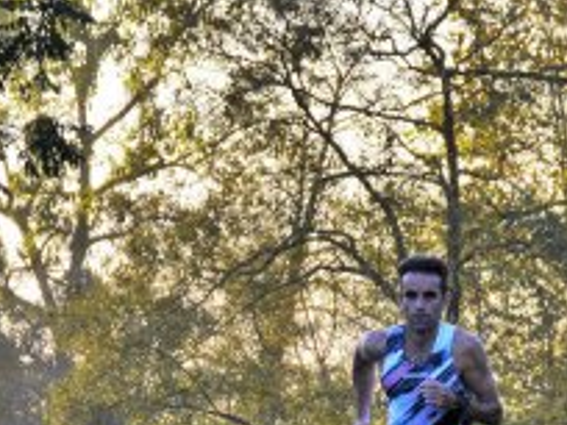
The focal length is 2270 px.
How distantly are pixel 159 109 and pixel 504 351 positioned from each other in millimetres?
6705

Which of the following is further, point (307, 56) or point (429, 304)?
point (307, 56)

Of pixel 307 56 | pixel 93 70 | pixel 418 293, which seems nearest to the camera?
pixel 418 293

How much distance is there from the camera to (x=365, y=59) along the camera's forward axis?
3307 centimetres

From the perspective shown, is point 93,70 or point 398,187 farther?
point 93,70

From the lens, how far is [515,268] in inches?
1279

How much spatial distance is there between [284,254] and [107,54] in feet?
35.0

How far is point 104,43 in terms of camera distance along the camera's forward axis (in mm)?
42836

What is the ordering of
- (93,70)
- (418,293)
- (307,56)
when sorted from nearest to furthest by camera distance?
(418,293), (307,56), (93,70)

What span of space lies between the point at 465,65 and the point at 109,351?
6973mm

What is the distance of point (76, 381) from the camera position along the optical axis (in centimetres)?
3533

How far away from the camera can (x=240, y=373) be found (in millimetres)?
35819

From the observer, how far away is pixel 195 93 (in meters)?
33.8

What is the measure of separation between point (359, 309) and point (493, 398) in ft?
94.7

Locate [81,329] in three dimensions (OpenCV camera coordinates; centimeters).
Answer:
(-308, 179, 3508)

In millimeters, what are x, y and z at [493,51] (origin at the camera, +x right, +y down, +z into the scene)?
(3150, -2426, 34083)

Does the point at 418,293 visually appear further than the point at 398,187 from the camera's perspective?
No

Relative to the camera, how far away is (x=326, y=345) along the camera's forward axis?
40228mm

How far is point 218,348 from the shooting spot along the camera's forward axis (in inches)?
1412

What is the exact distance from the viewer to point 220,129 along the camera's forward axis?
1317 inches

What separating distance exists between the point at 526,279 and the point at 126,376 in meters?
6.62

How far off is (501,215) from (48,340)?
19.8 meters

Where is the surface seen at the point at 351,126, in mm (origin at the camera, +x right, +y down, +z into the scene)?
(1019, -1288, 34021)
